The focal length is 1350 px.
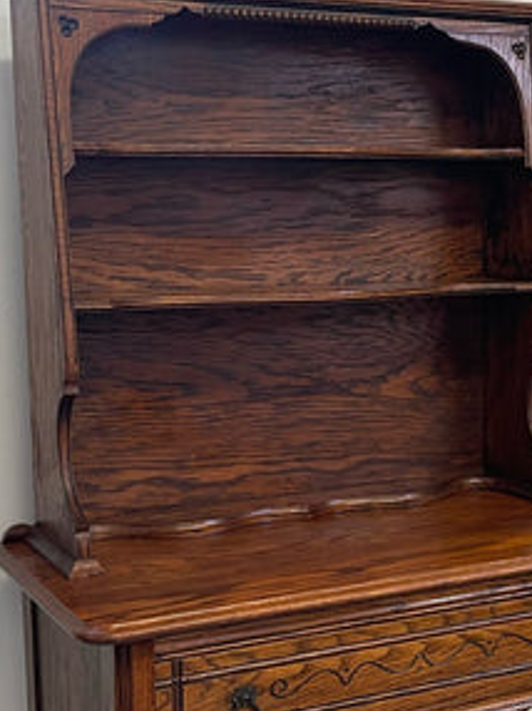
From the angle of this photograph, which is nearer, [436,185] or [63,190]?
[63,190]

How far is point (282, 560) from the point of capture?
200 centimetres

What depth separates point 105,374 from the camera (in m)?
2.19

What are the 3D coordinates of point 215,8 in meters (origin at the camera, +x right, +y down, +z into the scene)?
(-0.07, -0.51, 2.00)

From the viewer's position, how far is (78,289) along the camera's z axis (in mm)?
2129

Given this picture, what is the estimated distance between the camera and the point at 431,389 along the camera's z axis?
243cm

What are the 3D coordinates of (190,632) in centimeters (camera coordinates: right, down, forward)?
(-10, 37, 178)

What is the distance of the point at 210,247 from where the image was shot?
2.24 m

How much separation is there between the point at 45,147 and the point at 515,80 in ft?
2.69

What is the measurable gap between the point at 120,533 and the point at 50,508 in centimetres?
14

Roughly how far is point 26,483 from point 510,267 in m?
0.92

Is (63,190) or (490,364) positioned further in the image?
(490,364)

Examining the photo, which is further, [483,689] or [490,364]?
[490,364]

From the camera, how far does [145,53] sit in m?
2.18

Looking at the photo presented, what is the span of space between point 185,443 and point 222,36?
67cm

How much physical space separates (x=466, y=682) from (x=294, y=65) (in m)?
1.05

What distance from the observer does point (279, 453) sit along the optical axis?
2311mm

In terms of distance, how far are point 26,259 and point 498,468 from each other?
0.94 metres

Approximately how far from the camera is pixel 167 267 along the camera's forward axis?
221 centimetres

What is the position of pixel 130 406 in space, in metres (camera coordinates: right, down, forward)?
(-0.22, 0.08, 2.21)

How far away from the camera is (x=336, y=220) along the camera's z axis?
233cm
